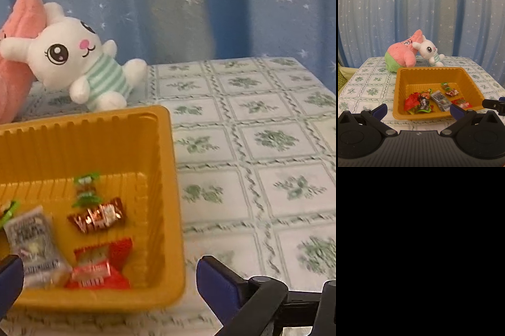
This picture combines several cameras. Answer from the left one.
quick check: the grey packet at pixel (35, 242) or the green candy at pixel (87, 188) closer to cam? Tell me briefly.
The grey packet, I think.

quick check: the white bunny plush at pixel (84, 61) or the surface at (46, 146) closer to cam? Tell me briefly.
The surface at (46, 146), I think.

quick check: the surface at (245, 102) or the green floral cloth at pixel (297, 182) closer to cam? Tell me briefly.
The green floral cloth at pixel (297, 182), I think.

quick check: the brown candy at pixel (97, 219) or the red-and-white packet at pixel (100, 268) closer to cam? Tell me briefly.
The red-and-white packet, I think.

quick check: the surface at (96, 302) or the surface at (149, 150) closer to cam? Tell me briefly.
The surface at (96, 302), I think.

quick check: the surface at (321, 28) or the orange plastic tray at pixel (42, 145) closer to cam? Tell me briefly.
The orange plastic tray at pixel (42, 145), I think.

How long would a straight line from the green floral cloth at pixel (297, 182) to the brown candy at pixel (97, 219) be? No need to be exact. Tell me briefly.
8 inches or so.

